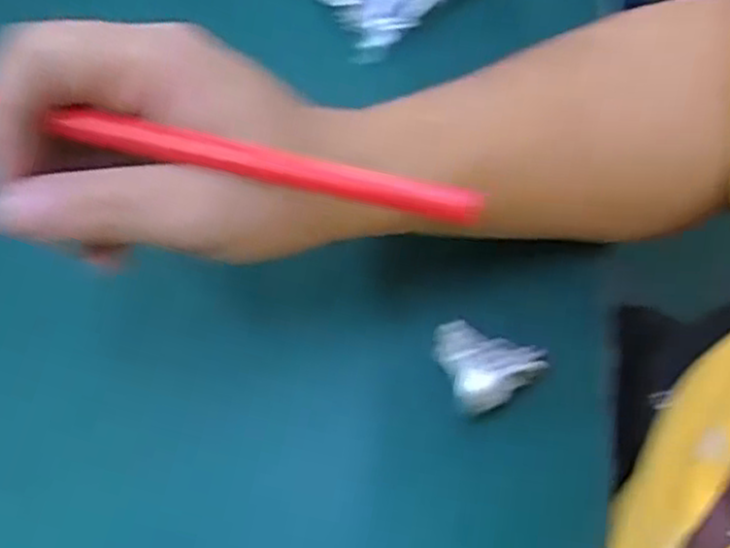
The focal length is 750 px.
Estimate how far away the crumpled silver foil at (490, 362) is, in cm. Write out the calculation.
Edge pixels: (433, 356), (547, 356)
Real size ≈ 4.4 cm
Size in pixels = 547 - 433 = 114 px
Depth = focal length * real size / size in pixels = 750 * 4.4 / 114 = 28.9 cm
